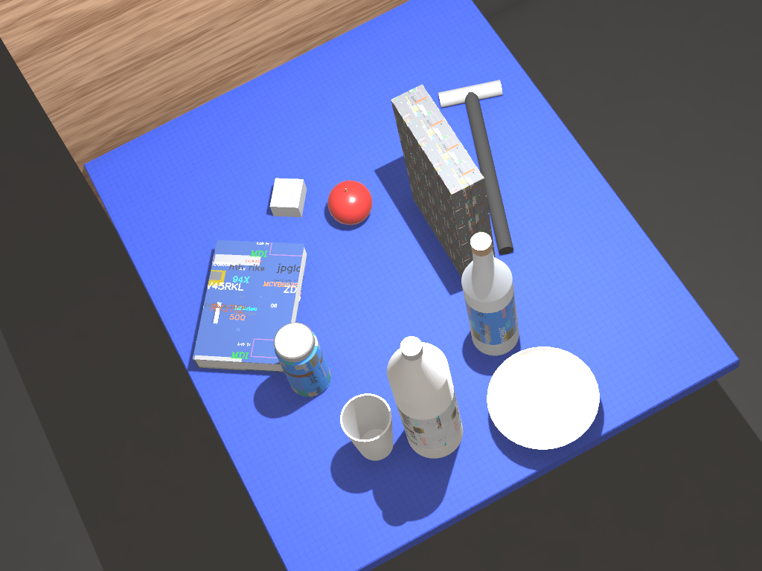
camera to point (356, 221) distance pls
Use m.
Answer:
about 2.36 m
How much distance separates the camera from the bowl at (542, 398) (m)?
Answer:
about 2.19 m
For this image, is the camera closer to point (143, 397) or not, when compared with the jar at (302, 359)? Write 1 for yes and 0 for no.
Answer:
0
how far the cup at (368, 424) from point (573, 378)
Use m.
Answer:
about 0.33 m
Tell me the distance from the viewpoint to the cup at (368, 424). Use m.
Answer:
about 2.20 m
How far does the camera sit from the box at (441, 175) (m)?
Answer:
about 2.07 m
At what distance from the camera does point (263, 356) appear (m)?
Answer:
about 2.26 m
